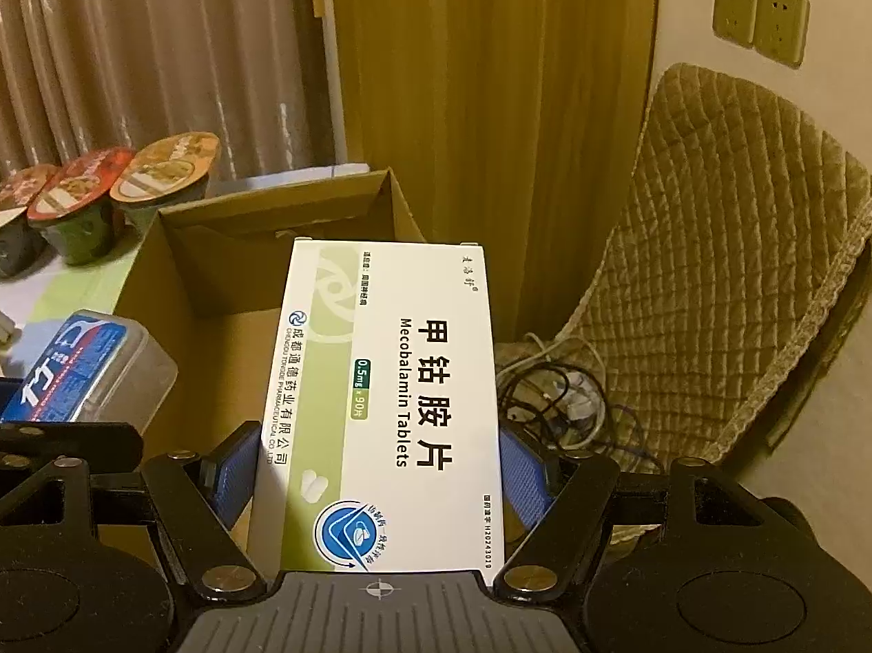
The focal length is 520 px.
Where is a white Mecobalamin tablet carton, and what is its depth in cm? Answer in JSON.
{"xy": [378, 462], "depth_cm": 13.0}
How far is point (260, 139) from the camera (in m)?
1.54
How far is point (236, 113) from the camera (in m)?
1.47
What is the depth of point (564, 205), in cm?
84.7
